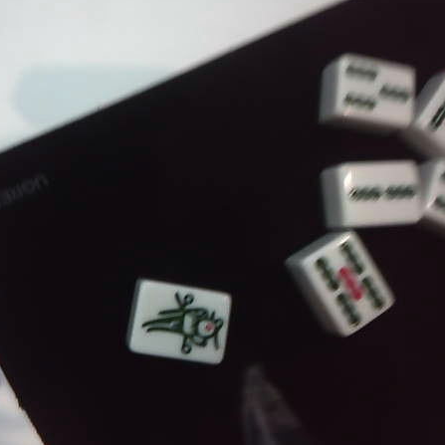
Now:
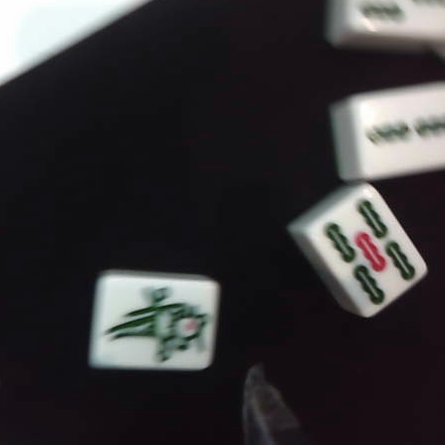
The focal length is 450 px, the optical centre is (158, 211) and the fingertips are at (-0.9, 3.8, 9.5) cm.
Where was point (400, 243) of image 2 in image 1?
[375, 278]
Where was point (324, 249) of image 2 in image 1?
[314, 278]
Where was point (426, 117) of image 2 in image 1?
[394, 185]
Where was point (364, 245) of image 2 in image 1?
[346, 278]
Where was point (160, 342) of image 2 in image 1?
[185, 338]
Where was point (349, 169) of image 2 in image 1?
[335, 219]
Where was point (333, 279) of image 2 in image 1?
[320, 303]
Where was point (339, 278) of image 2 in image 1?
[325, 303]
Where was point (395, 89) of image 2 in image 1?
[371, 161]
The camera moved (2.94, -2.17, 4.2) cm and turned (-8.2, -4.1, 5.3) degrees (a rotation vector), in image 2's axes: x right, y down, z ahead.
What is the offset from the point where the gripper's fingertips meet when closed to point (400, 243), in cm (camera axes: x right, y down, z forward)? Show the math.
In image 1: (375, 278)
Lens distortion: small
Corrected for the turn = (375, 278) rotated by (8.2, 4.1, -5.3) degrees = (417, 192)
Shift in y = 192 - 243 = -51 px
Pixels from centre = 192 - 211 = -19 px
Depth = (focal length * move down - pixels from centre * move ahead) / shift = (450 * (-2.17) - (-19) * 4.2) / (-51) = (-976.5 - (-79.8)) / (-51) = -896.7 / (-51) = 17.6 cm
Right of the camera = (x - centre x) * depth / focal length = (400 - 158) * 17.6 / 450 = 9.5 cm
Down from the camera = (y - centre y) * depth / focal length = (243 - 211) * 17.6 / 450 = 1.3 cm
Offset = (right, down, depth) - fingertips = (9.5, 1.3, 17.6) - (-0.9, 3.8, 9.5) = (10.4, -2.5, 8.1) cm
Is that point where the fingertips would close? no
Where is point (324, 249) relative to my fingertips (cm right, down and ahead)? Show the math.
In image 1: (314, 278)
Lens distortion: small
Corrected for the turn = (314, 278) rotated by (8.2, 4.1, -5.3) degrees = (352, 198)
Shift in y = 198 - 249 = -51 px
Pixels from centre = 198 - 211 = -13 px
Depth = (focal length * move down - pixels from centre * move ahead) / shift = (450 * (-2.17) - (-13) * 4.2) / (-51) = (-976.5 - (-54.6)) / (-51) = -921.9 / (-51) = 18.1 cm
Right of the camera = (x - centre x) * depth / focal length = (324 - 158) * 18.1 / 450 = 6.7 cm
Down from the camera = (y - centre y) * depth / focal length = (249 - 211) * 18.1 / 450 = 1.5 cm
Offset = (right, down, depth) - fingertips = (6.7, 1.5, 18.1) - (-0.9, 3.8, 9.5) = (7.6, -2.3, 8.6) cm
Is that point where the fingertips would close? no
